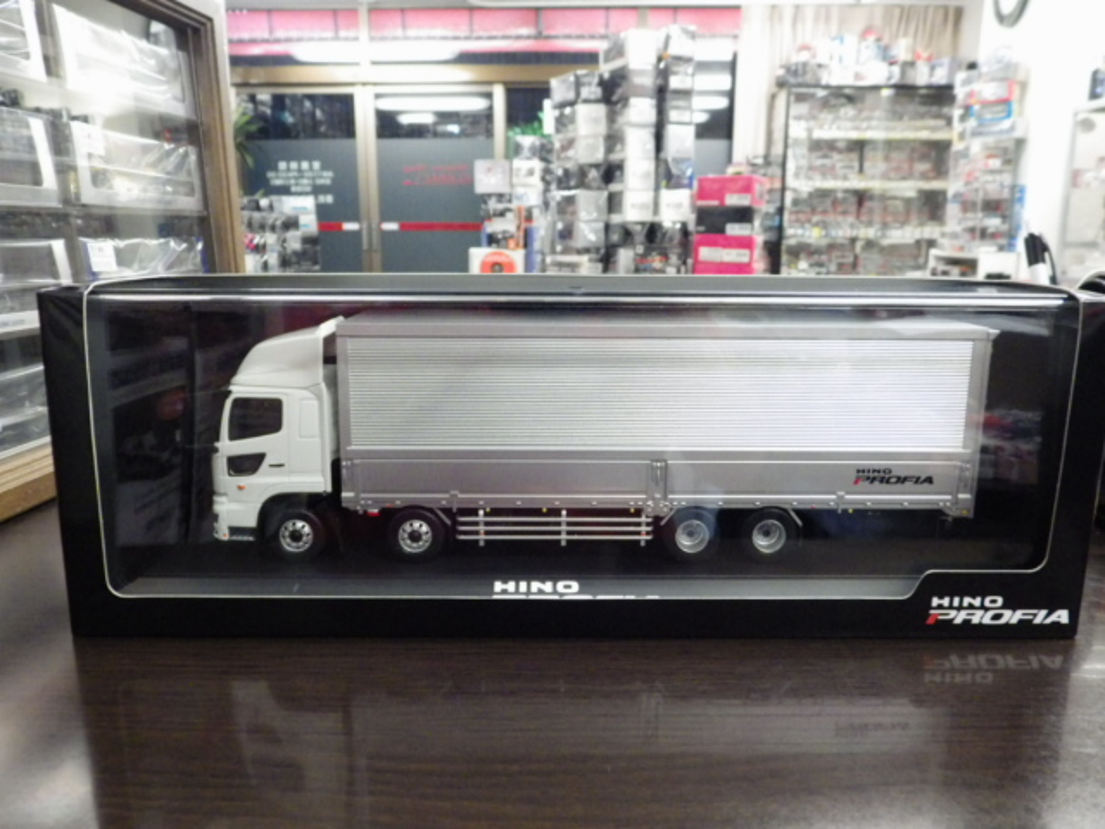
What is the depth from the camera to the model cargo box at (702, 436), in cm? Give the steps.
Edge pixels: (337, 432), (979, 444)
Actual span across the view ≈ 25.3 cm
Span in the image = sqrt((979 - 337)^2 + (444 - 432)^2) = 642 px
Focal length ≈ 860 px
Depth = focal length * actual span / span in the image = 860 * 25.3 / 642 = 33.9 cm
